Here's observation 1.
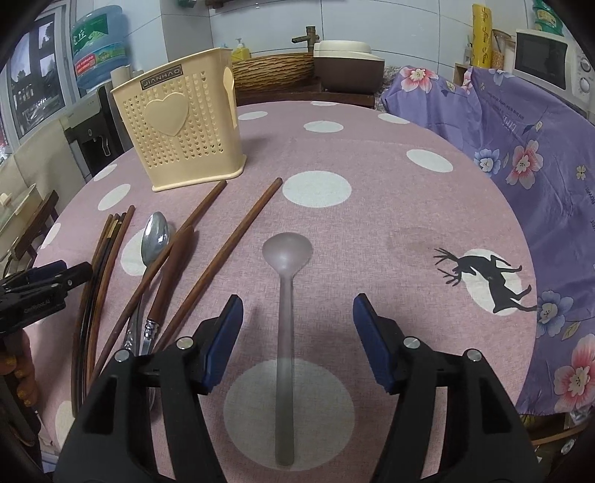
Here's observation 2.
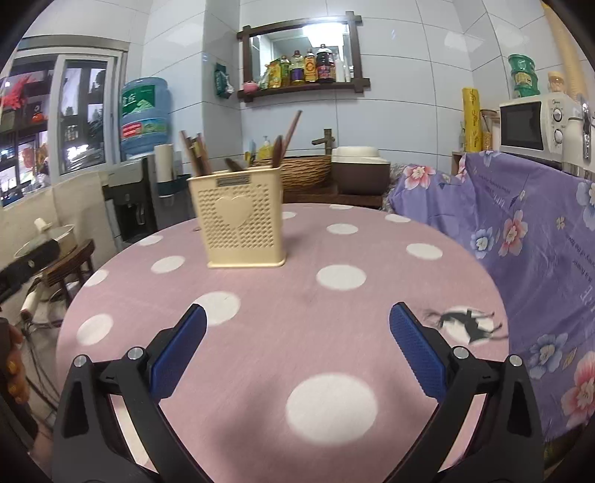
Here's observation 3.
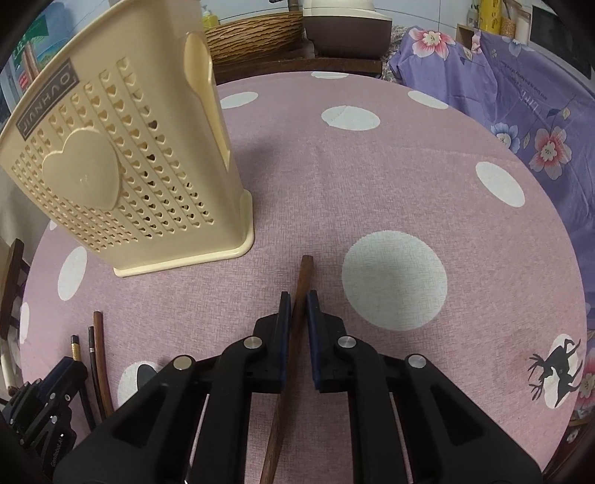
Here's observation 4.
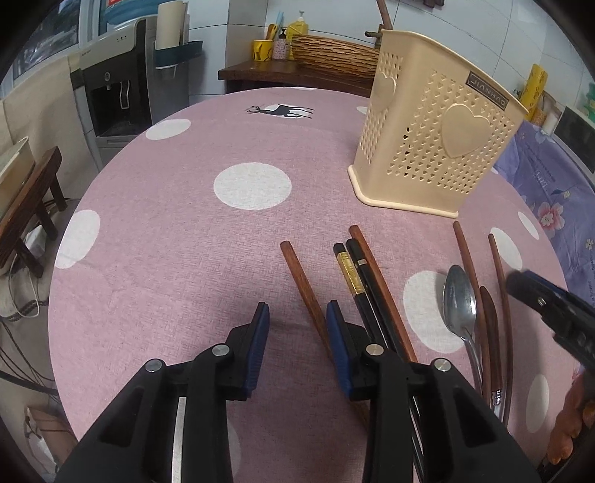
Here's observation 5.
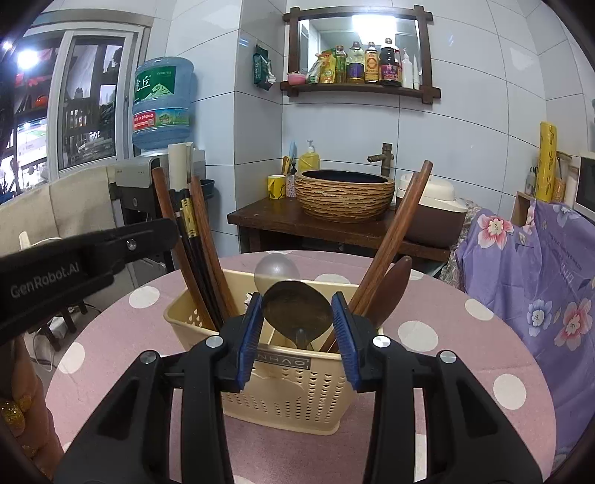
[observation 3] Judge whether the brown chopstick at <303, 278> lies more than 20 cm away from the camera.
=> No
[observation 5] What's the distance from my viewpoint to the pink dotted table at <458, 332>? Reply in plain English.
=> The pink dotted table at <458, 332> has a depth from the camera of 28.9 cm.
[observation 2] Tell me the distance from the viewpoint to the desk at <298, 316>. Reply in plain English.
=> The estimated depth of the desk at <298, 316> from the camera is 25.3 cm.
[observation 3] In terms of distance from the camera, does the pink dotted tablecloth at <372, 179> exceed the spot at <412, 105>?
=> No
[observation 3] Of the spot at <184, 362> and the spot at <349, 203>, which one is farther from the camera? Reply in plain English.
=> Comparing how far the spot at <349, 203> and the spot at <184, 362> are from the camera, the farther is the spot at <349, 203>.
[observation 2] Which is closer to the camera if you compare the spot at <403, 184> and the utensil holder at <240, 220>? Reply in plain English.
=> In the comparison between the spot at <403, 184> and the utensil holder at <240, 220>, the closer to the camera is the utensil holder at <240, 220>.
